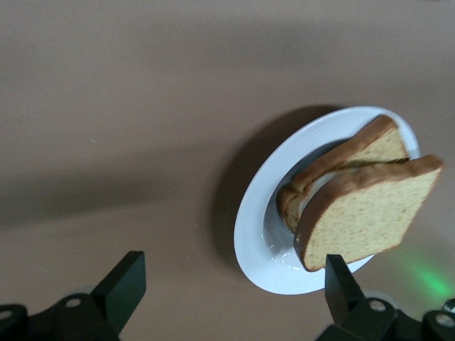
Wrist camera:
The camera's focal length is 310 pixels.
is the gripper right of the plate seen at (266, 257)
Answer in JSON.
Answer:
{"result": false}
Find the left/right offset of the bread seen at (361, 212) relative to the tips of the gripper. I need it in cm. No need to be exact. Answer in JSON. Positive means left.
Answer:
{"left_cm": -10}
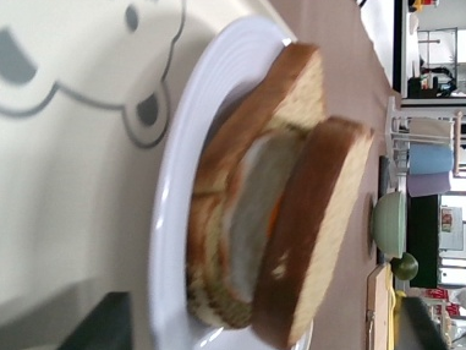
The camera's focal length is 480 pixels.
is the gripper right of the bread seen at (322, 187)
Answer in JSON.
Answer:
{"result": false}
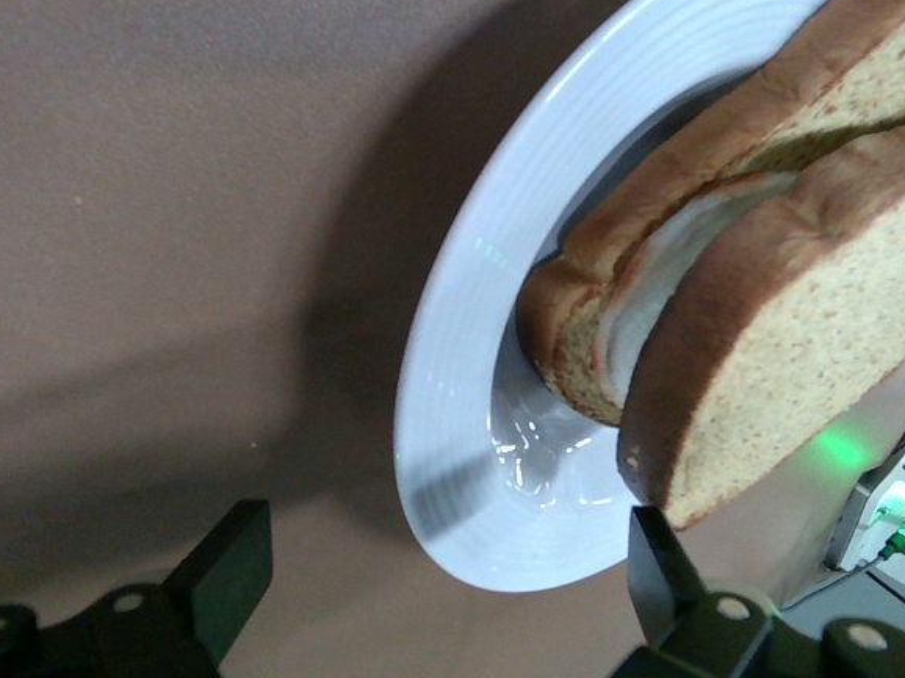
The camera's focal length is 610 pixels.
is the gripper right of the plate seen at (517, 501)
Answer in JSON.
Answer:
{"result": false}
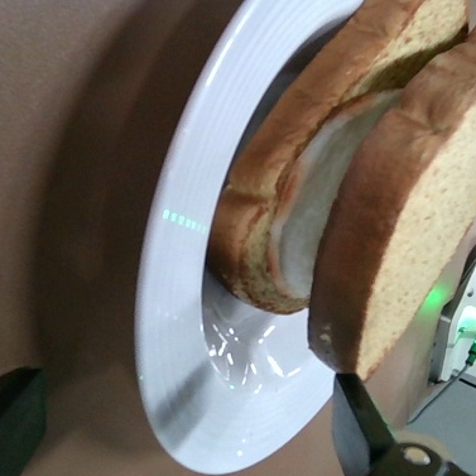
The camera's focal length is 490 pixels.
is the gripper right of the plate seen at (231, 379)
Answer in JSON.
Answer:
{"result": false}
